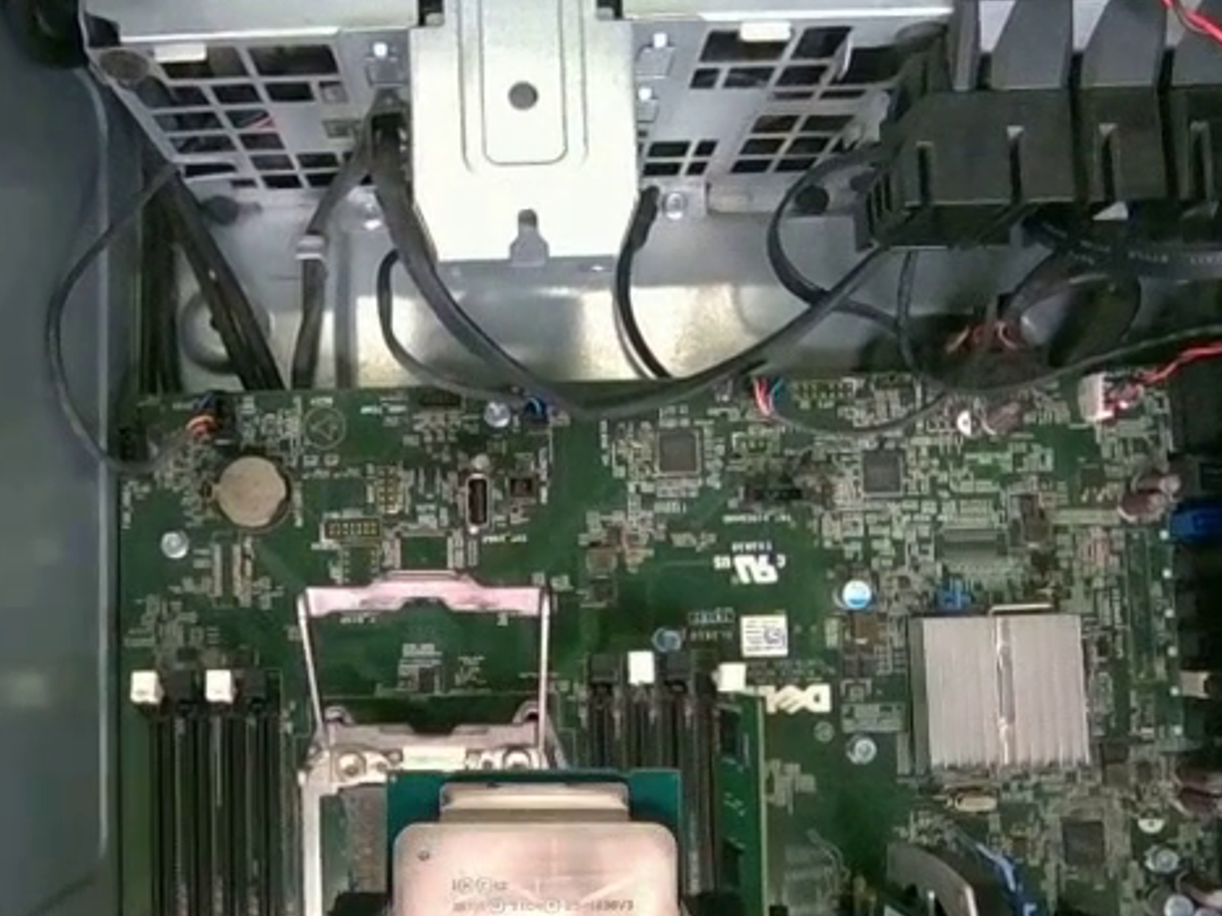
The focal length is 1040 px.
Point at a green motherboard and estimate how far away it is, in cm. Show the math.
Location: (705, 582)
Edges: (128, 692), (1189, 743)
Size in the image = √((1189 − 128)² + (743 − 692)²) = 1062 px
True size ≈ 29.5 cm
Distance from the camera = focal length × true size ÷ size in the image = 1040 × 29.5 ÷ 1062 = 28.9 cm
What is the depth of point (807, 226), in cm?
31.6
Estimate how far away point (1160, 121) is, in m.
0.23
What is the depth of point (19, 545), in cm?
24.6
